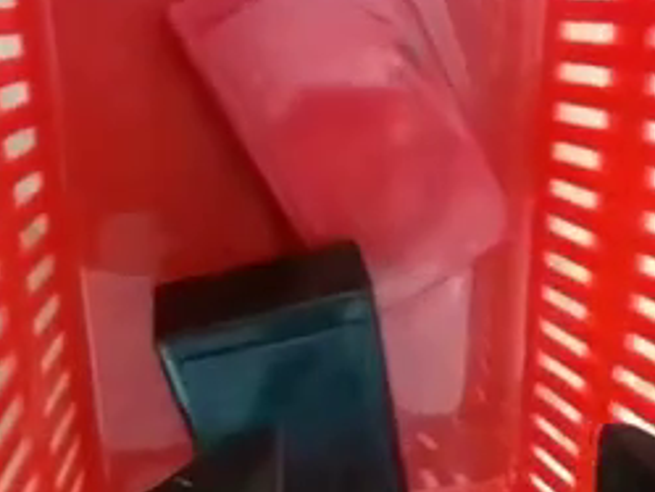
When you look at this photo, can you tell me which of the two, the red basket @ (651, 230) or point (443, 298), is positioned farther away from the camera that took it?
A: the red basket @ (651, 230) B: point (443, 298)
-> B
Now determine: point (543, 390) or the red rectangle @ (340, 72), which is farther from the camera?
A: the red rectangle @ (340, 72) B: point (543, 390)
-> B
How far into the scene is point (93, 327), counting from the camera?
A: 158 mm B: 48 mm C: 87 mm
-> A
